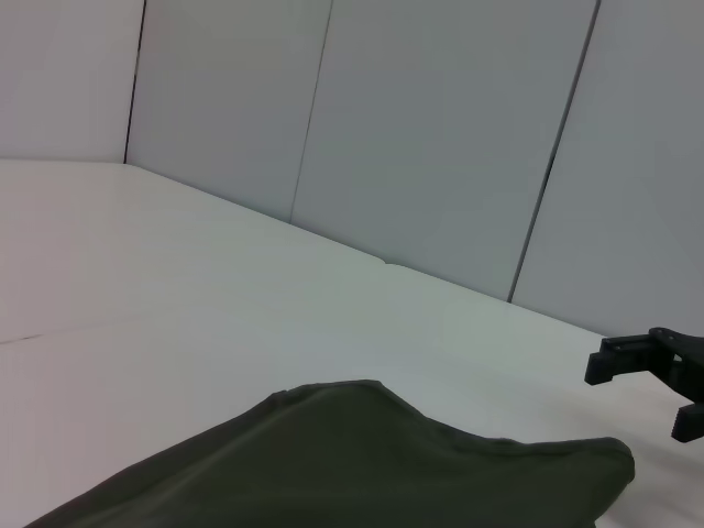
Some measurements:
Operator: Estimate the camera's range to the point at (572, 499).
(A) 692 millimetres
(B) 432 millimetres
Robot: (B) 432 millimetres
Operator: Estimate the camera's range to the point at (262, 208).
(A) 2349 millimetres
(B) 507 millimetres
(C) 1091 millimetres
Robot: (C) 1091 millimetres
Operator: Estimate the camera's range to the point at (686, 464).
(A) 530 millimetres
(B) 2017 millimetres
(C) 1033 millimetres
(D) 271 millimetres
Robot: (A) 530 millimetres
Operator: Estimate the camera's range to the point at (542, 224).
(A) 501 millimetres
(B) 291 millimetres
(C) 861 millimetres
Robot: (C) 861 millimetres
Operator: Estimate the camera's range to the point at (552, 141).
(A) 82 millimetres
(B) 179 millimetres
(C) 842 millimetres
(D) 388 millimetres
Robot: (C) 842 millimetres
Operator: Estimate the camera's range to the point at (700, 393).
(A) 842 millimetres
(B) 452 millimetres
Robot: (B) 452 millimetres
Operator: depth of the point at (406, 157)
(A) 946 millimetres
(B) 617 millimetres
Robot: (A) 946 millimetres
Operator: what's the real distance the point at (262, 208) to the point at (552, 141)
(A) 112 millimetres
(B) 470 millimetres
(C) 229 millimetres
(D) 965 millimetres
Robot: (B) 470 millimetres
